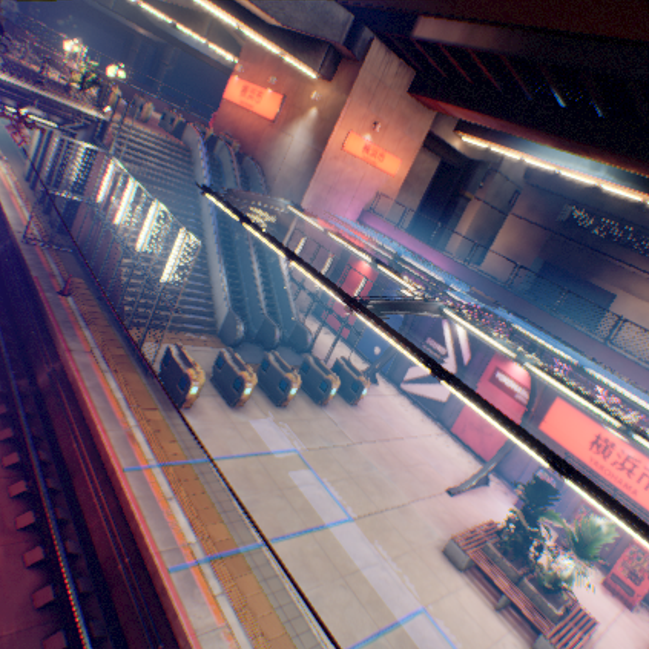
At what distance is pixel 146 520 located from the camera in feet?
38.2

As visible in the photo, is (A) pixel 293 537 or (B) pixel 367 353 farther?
(B) pixel 367 353

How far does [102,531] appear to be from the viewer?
481 inches

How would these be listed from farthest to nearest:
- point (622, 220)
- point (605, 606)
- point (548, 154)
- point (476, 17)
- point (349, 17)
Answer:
point (622, 220)
point (548, 154)
point (349, 17)
point (605, 606)
point (476, 17)

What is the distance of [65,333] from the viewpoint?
17.1m

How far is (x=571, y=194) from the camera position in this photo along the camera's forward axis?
130ft

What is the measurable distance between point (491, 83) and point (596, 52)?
6.35 meters

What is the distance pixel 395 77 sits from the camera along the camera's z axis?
82.0 feet

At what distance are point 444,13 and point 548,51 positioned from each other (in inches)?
241

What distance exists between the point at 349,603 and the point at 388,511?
4137mm

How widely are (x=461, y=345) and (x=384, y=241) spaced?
754 centimetres

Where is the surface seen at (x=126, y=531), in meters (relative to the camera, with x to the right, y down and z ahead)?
(-4.43, 4.66, 11.88)

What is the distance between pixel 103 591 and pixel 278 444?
6280mm

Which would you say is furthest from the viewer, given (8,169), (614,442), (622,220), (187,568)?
(622,220)

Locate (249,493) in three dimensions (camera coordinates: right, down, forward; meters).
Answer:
(-1.96, 4.50, 13.75)

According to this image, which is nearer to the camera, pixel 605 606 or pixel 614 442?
pixel 605 606

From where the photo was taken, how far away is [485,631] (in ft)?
41.8

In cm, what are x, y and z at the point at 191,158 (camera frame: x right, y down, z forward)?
(-681, -865, 2559)

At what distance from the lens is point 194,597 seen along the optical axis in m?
10.4

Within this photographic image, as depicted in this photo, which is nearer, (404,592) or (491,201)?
(404,592)

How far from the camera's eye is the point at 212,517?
12.5 metres

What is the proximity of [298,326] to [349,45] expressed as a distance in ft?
45.8

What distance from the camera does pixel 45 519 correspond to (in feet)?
39.2
